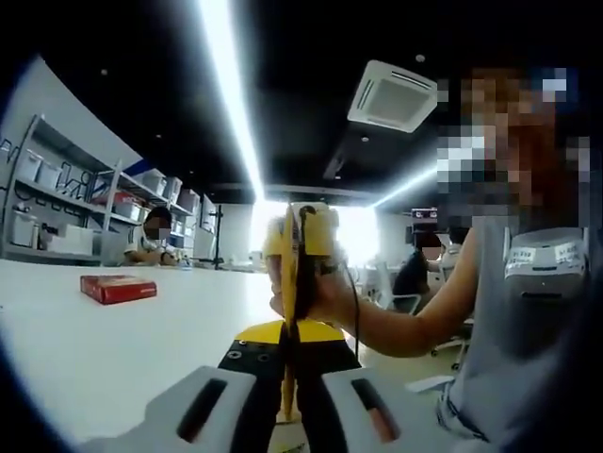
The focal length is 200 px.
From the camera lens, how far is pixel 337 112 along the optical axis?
228.4 cm

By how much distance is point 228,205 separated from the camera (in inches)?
195.65

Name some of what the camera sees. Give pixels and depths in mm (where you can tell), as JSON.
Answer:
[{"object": "thin yellow foil coffee pouch", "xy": [288, 311], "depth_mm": 111}, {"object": "flat red box", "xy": [118, 287]}, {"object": "white table", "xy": [103, 340]}, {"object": "long light strip", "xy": [226, 104]}, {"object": "air vent", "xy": [391, 92], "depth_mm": 1470}]

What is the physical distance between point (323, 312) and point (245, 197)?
5.013 m

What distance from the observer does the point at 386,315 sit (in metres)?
0.268

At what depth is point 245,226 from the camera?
4.819 meters

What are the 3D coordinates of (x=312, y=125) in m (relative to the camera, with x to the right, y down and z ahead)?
(0.232, -1.496, 2.614)

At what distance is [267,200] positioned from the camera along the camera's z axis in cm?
500.8

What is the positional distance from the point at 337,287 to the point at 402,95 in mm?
2136

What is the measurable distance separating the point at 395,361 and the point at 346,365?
2.005m

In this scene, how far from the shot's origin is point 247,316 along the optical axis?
49.6cm

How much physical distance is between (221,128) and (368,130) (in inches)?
87.95

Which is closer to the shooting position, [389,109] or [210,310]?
[210,310]

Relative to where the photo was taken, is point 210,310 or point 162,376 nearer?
point 162,376

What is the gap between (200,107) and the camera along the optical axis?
2.144m

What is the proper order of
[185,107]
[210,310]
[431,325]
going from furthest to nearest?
[185,107] → [210,310] → [431,325]

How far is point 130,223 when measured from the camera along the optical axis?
7.062 feet

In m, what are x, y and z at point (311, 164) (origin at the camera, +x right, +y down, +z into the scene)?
(0.292, -1.252, 3.718)
